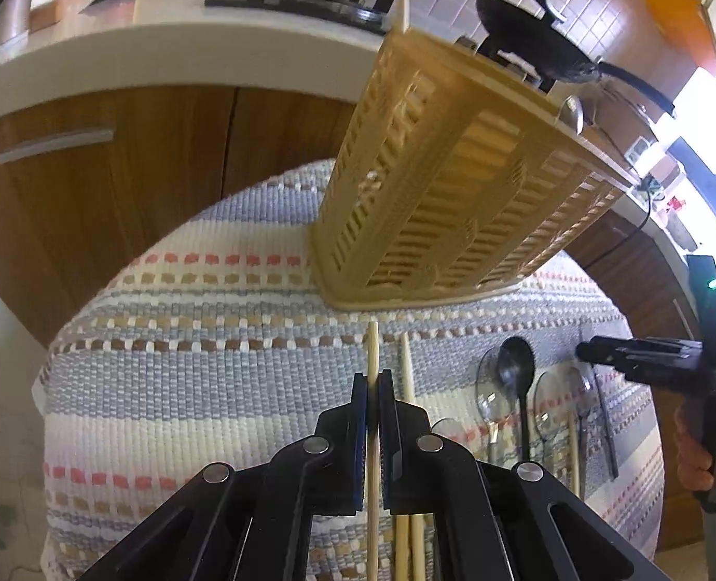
### In three-dimensional space, how far apart are point <520, 423> and point <382, 577>? Answer in a sentence.
From point <520, 423> to point <382, 577> it is 138mm.

### I want to know how far point <410, 466> is from the camera. Answer in a sentence.
Point <410, 466> is at a depth of 74mm.

### Quick check: how far is point <524, 145> from point <391, 424>? Answer in a sentence.
distance from point <524, 145> to point <391, 424> is roughly 111mm

### Determine whether point <524, 145> is positioned at a distance of less than 60mm from the camera. Yes or no?
no

### point <596, 323> further than 700mm from cam
Yes or no?
no

### Are the camera and point <382, 577> separated by more than 74mm? Yes or no?
yes

### Say whether point <520, 423> sits closer to the lens than point <391, 424> does. Yes or no?
no

